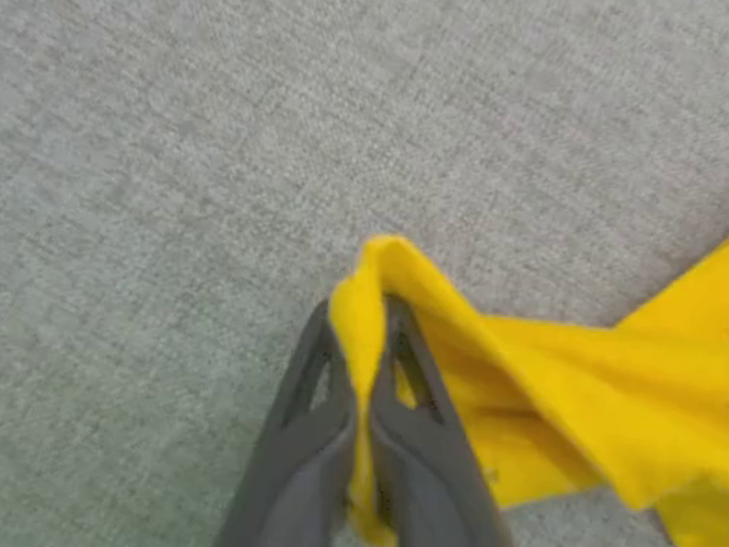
Range to the spot at pixel (290,527)?

7.0 centimetres

Depth of the spot at pixel (46,475) from the viewer?

10.2 centimetres

Can you measure the spot at pixel (290,527) to the spot at pixel (210,285)?

5.2 centimetres

